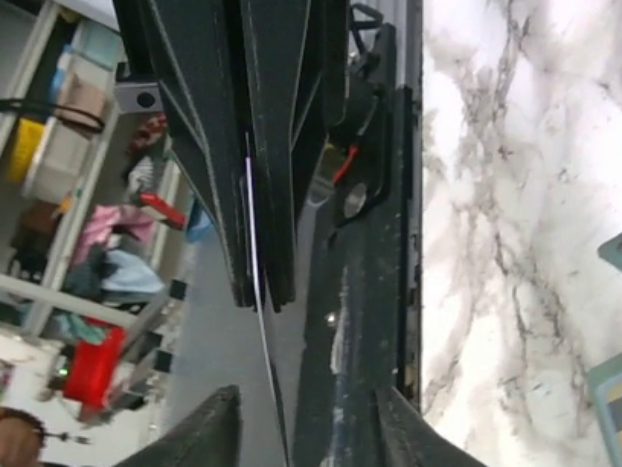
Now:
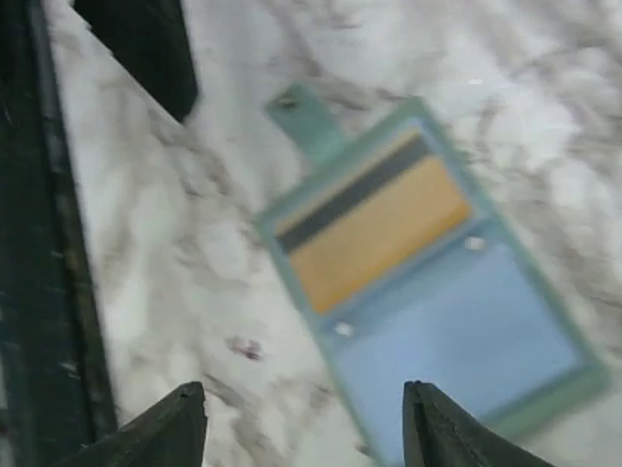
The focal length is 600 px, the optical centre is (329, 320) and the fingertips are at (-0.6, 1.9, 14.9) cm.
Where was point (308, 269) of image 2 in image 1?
out of view
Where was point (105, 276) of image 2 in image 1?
[430, 403]
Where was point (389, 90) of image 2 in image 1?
out of view
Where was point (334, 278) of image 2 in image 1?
out of view
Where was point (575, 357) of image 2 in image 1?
out of view
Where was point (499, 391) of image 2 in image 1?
out of view
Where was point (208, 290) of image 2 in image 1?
[525, 446]
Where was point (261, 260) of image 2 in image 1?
[590, 424]
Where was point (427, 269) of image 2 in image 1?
out of view
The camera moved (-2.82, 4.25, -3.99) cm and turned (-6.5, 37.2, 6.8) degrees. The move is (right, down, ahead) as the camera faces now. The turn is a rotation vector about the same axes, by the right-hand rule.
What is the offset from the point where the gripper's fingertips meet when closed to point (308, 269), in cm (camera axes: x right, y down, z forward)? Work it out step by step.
In image 1: out of view, so can't triangulate
Depth ≈ 29.3 cm
Right of the camera = (x − centre x) × depth ÷ focal length = (308 − 329) × 29.3 ÷ 600 = -1.0 cm
Down from the camera = (y − centre y) × depth ÷ focal length = (269 − 320) × 29.3 ÷ 600 = -2.5 cm
Offset = (right, down, depth) − fingertips = (-1.0, -2.5, 29.3) − (-0.6, 1.9, 14.9) = (-0.4, -4.4, 14.4) cm
Is that point where the fingertips would close? no
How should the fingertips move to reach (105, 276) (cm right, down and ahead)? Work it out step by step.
In image 1: (430, 403)
Lens distortion: small
Without the rotation = (430, 403) rotated by (6.5, -37.2, -6.8) degrees = (23, 349)
Disparity in x = 23 − 105 = -82 px
Pixels from centre = 23 − 329 = -306 px
Depth = (focal length × move right − pixels from centre × move ahead) ÷ disparity = (600 × (-2.82) − (-306) × (-3.99)) ÷ (-82) = (-1692 − 1220.94) ÷ (-82) = -2912.94 ÷ (-82) = 35.5 cm
Right of the camera = (x − centre x) × depth ÷ focal length = (105 − 329) × 35.5 ÷ 600 = -13.3 cm
Down from the camera = (y − centre y) × depth ÷ focal length = (276 − 320) × 35.5 ÷ 600 = -2.6 cm
Offset = (right, down, depth) − fingertips = (-13.3, -2.6, 35.5) − (-0.6, 1.9, 14.9) = (-12.7, -4.5, 20.6) cm
Is that point where the fingertips would close? no
